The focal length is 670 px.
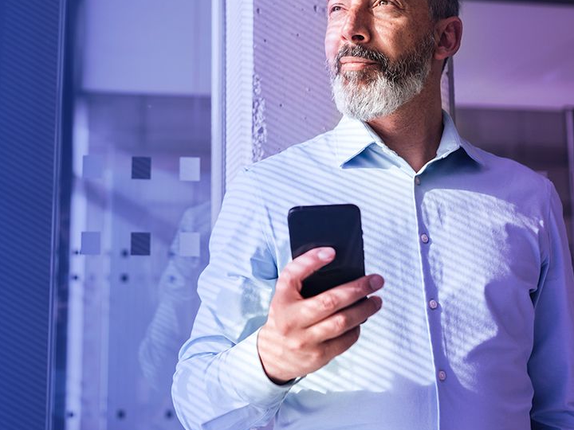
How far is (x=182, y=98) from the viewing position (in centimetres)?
185

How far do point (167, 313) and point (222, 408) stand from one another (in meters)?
0.70

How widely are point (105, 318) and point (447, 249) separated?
36.2 inches

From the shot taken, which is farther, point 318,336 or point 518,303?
point 518,303

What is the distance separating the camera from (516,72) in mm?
3849

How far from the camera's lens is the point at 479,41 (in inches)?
154

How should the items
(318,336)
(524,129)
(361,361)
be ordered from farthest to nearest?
(524,129) → (361,361) → (318,336)

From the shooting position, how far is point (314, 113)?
5.52 feet

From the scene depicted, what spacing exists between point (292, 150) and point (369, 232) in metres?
0.23

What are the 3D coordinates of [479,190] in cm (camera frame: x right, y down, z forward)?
(38, -5, 142)

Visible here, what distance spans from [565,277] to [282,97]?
0.73 meters

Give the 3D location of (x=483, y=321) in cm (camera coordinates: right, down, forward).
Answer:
(35, 19, 130)

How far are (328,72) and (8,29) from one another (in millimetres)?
814

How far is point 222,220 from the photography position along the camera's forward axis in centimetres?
133

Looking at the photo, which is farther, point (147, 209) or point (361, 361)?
point (147, 209)

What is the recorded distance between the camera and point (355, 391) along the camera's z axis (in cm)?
124

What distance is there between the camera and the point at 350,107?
1.39 m

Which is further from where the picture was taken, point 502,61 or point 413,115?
point 502,61

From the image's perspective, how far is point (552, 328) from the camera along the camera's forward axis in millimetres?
1432

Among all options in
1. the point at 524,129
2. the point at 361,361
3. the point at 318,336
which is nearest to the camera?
the point at 318,336

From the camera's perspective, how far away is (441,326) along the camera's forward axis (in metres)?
1.28

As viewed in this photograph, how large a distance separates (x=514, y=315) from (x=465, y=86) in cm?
308

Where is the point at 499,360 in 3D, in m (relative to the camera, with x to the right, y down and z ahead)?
(0.38, 0.26, 1.31)
